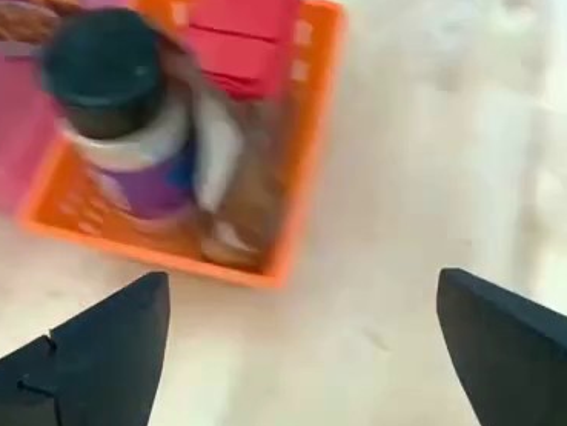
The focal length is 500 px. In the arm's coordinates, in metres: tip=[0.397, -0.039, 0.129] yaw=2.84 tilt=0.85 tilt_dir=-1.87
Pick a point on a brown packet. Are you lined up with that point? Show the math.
Brown packet: pixel (238, 182)
Spot straight below the gripper: (277, 382)
Gap right in the image ≈ -0.016 m
Gap up in the image ≈ 0.061 m
Image right, in the arm's axes = (cos(yaw), sin(yaw)) = (cos(2.84), sin(2.84)) = (-0.955, 0.297)
Image up, in the arm's axes = (-sin(yaw), cos(yaw)) = (-0.297, -0.955)
Move = gap right · image right + gap up · image up = -0.016 · (-0.955, 0.297) + 0.061 · (-0.297, -0.955) = (-0.003, -0.063) m
New position = tip + move = (0.397, -0.039) + (-0.003, -0.063) = (0.394, -0.102) m
Distance to move = √((-0.003)² + (-0.063)²) = 0.063 m
Lined up (within 0.02 m)? 0.063 ≥ 0.02, so no
